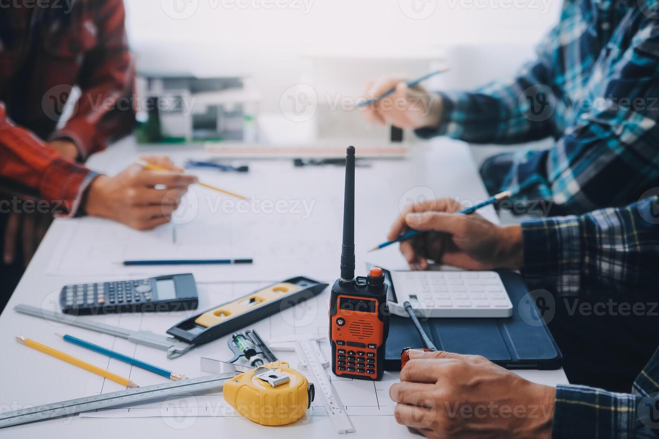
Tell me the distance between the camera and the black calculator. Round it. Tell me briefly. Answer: Close to 41 inches.
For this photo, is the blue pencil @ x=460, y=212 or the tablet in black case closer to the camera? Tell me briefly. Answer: The tablet in black case.
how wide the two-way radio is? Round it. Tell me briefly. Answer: Best guess: 2 inches.
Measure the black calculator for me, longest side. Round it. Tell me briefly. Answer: It comes to about 6 inches.
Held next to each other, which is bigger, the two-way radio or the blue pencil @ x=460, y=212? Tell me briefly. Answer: Larger one: the two-way radio.
